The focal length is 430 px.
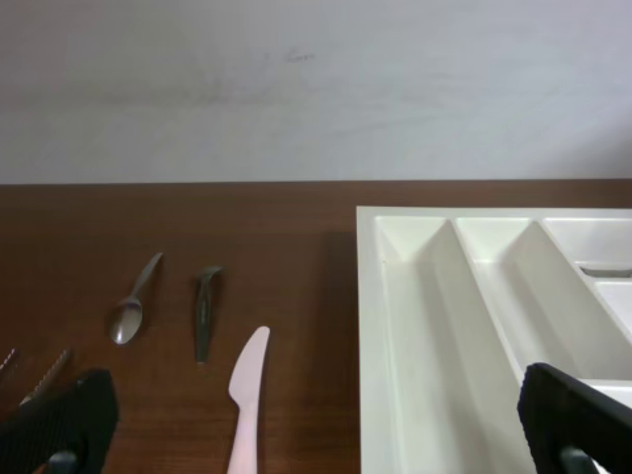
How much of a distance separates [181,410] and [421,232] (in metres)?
0.26

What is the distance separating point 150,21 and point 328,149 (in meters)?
0.27

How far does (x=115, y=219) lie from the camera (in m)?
0.53

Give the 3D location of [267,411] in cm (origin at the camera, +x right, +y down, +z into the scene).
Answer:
(-3.2, 11.7, 28.7)

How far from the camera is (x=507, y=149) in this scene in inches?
23.21

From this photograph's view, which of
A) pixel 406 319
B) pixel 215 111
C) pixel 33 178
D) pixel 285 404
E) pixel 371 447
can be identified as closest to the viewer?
pixel 371 447

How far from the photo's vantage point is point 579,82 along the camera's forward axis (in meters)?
0.55

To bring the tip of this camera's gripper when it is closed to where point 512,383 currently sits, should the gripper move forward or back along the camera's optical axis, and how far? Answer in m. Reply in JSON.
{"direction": "forward", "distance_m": 0.154}

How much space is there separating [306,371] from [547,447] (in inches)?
9.59

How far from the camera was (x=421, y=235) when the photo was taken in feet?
1.38

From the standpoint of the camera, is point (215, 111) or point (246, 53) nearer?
point (246, 53)

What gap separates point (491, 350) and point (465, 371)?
0.133 ft

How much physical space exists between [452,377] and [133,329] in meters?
0.26

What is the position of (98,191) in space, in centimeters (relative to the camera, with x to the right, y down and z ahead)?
(-30.8, -6.4, 60.5)

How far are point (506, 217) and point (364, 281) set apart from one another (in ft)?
0.58

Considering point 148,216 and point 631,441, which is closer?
point 631,441

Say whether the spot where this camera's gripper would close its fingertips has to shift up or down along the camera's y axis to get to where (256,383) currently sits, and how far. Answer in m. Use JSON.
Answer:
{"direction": "down", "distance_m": 0.071}

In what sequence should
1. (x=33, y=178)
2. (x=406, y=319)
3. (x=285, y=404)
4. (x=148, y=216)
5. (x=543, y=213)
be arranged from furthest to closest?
1. (x=33, y=178)
2. (x=148, y=216)
3. (x=543, y=213)
4. (x=406, y=319)
5. (x=285, y=404)

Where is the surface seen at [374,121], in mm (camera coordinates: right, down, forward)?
(79, -155, 575)

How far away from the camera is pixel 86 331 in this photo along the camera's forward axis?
35.8cm

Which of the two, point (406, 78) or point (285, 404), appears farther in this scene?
point (406, 78)

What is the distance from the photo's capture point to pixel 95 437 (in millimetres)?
88

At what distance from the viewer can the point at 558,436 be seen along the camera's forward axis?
0.265ft

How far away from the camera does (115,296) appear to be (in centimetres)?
39.8

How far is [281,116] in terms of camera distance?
57.5 cm

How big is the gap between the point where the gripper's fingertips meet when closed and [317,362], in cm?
23.5

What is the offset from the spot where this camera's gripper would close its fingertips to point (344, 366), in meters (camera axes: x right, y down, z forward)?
(0.021, 0.063, 0.223)
